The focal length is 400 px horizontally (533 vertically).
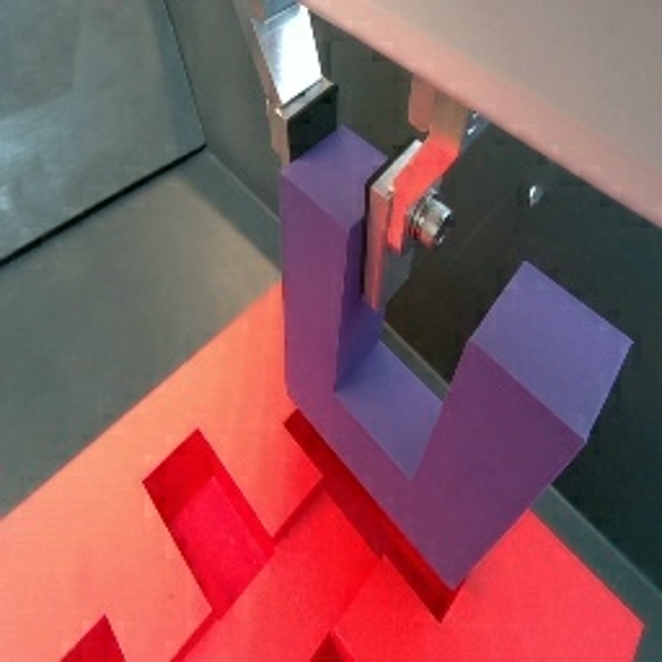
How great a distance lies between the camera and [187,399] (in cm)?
22.6

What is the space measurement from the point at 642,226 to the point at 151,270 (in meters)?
0.343

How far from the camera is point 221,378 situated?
0.234m

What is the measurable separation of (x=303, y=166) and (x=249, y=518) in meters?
0.147

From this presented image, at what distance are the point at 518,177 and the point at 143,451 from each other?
0.238 m

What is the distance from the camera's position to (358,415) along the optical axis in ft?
0.554

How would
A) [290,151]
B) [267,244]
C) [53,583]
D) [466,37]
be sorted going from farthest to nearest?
[267,244] > [53,583] > [290,151] > [466,37]

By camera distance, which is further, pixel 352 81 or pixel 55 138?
pixel 55 138

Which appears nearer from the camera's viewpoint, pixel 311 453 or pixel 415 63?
pixel 415 63

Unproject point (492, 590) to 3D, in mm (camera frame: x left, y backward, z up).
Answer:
(-76, -181, -88)

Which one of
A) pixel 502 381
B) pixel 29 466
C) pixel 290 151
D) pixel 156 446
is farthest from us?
pixel 29 466

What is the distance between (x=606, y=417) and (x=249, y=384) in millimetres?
207

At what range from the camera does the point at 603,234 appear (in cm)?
21.0

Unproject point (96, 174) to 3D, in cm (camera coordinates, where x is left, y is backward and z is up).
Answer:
(21.8, -38.5, 11.3)

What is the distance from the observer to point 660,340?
20.5cm

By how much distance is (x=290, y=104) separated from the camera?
131 millimetres

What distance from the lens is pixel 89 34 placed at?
387 mm

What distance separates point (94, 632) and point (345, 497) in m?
0.121

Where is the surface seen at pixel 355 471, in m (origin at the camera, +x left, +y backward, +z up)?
(-0.015, -0.187, -0.049)

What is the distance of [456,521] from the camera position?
14.5cm

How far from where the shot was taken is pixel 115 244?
0.364 metres

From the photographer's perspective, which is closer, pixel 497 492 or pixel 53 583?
pixel 497 492
